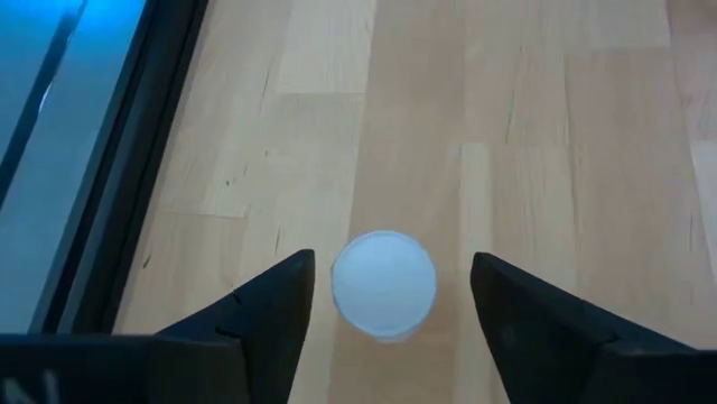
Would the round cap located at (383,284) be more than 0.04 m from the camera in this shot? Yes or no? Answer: yes
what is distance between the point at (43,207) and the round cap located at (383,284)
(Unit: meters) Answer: 0.193
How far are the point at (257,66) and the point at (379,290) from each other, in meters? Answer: 0.152
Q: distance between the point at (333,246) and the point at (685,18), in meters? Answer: 0.195
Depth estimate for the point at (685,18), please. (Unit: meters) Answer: 0.169
